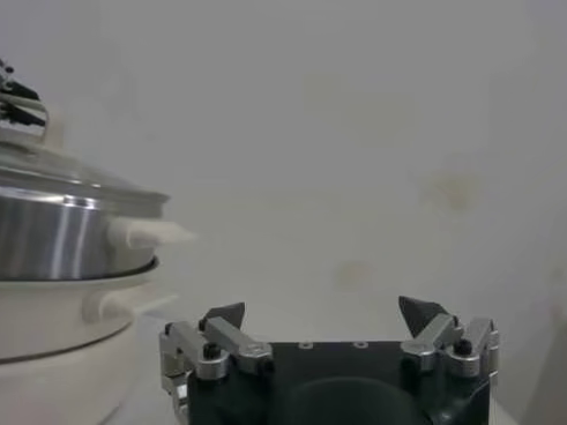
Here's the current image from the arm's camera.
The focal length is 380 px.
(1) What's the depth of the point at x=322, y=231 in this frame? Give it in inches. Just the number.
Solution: 26.6
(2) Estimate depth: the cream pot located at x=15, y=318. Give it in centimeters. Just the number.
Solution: 27.4
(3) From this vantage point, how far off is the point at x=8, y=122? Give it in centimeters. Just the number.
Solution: 38.8
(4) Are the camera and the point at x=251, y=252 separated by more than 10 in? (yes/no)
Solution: yes
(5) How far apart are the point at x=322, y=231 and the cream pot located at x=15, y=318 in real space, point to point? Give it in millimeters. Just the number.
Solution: 478
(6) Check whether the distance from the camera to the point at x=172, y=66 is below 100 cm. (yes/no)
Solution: yes
